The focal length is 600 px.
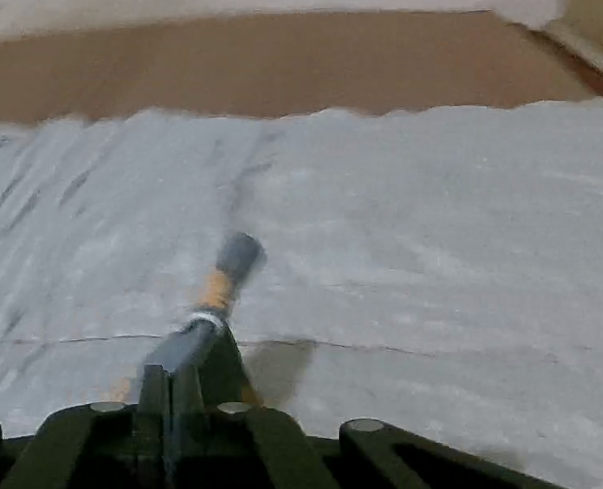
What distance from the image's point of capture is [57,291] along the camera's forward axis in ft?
1.16

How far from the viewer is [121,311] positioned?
33.6 centimetres

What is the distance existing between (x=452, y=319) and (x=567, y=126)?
287mm

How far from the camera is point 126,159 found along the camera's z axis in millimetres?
491

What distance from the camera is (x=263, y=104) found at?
0.78 meters

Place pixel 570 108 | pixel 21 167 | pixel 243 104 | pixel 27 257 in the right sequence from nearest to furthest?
pixel 27 257
pixel 21 167
pixel 570 108
pixel 243 104

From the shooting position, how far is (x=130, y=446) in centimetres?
9.0

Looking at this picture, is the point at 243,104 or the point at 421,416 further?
the point at 243,104

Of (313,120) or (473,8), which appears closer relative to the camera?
(313,120)

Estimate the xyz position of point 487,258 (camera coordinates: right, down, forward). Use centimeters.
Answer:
(11.7, 0.9, 36.6)

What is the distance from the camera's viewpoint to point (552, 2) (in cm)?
124.1

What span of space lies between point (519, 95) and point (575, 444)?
63.1 centimetres

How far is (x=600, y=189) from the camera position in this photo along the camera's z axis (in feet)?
1.39

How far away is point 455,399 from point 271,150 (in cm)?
26.9

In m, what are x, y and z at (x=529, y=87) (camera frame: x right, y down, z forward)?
(0.333, -0.217, 0.805)

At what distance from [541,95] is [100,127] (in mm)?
581

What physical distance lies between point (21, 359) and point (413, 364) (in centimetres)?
20.9

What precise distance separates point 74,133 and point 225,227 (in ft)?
0.83

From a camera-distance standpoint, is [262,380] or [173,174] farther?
[173,174]

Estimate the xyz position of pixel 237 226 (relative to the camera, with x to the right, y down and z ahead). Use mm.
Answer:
(-42, -12, 397)

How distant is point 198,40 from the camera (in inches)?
41.88

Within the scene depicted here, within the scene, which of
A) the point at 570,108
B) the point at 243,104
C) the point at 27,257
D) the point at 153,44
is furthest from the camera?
the point at 153,44

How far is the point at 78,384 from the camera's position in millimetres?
289
